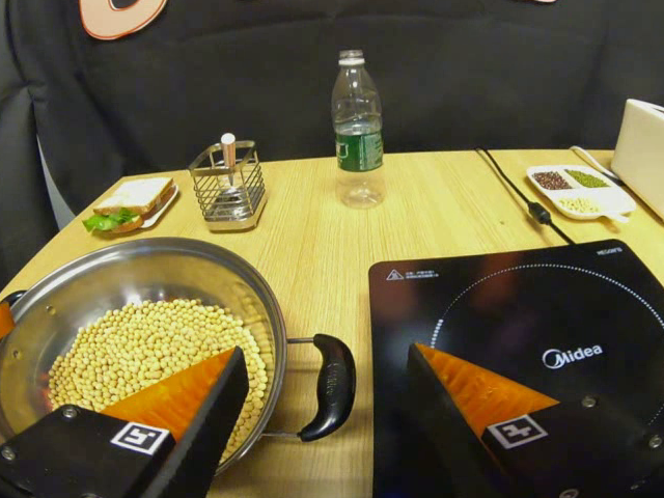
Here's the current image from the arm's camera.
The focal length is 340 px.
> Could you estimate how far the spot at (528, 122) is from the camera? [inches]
The spot at (528, 122) sits about 24.1 in away.
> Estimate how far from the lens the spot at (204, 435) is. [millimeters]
89 mm or so.
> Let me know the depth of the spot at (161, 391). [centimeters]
Looks like 10.6 cm.
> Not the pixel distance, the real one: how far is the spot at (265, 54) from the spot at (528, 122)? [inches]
~23.9 in
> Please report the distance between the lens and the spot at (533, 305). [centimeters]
Depth: 22.1 cm.
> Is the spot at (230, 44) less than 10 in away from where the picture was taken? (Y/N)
N.
